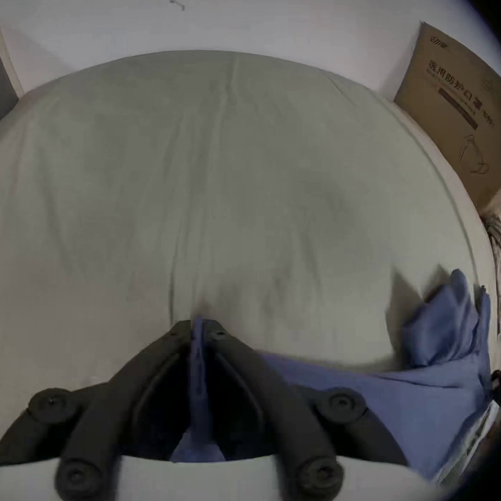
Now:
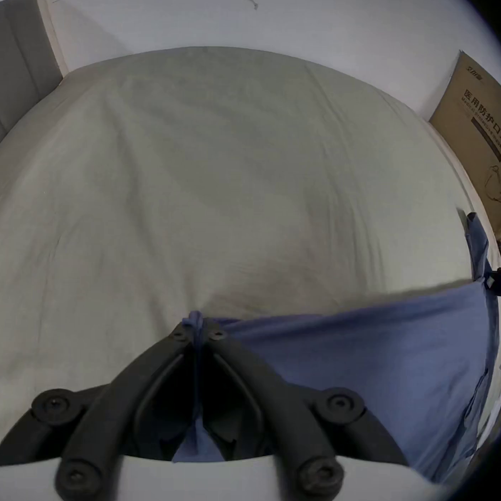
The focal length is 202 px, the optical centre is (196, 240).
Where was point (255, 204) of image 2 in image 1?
[74, 187]
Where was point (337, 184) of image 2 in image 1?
[167, 153]
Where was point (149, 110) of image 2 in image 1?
[49, 128]
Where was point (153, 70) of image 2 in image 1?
[75, 89]
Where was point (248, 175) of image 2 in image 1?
[81, 165]
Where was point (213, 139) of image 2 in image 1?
[74, 142]
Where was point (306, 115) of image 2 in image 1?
[178, 99]
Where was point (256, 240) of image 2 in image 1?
[62, 214]
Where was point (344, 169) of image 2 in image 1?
[189, 138]
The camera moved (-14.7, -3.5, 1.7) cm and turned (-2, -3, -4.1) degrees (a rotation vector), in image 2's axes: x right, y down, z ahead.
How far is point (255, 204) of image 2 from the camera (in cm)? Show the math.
In image 1: (74, 187)
Lens distortion: too large to triangulate
Estimated depth ≈ 14.9 cm
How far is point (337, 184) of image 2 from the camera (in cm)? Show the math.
In image 1: (167, 153)
Lens distortion: too large to triangulate
Estimated depth ≈ 16.0 cm
